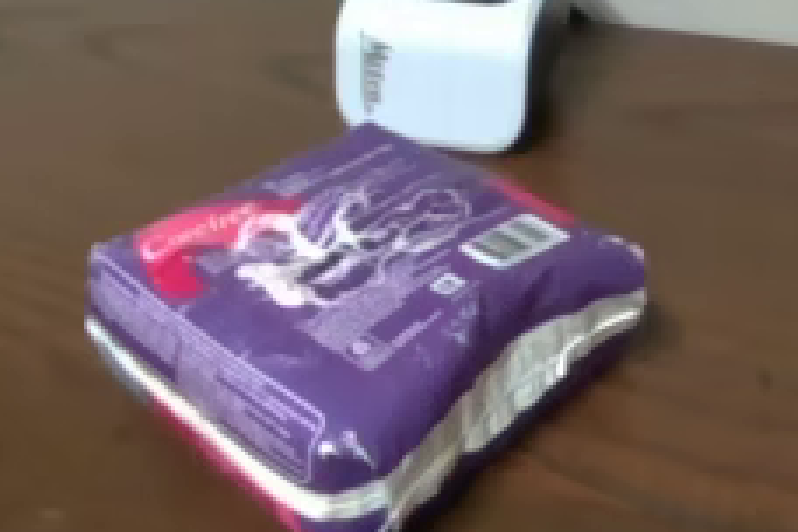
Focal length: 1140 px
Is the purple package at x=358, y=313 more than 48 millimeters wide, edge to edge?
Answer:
Yes
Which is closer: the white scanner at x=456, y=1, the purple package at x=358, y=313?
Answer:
The purple package
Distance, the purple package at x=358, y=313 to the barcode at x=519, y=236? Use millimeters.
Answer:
57 millimeters
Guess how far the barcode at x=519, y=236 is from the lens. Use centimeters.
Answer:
33.9 centimeters
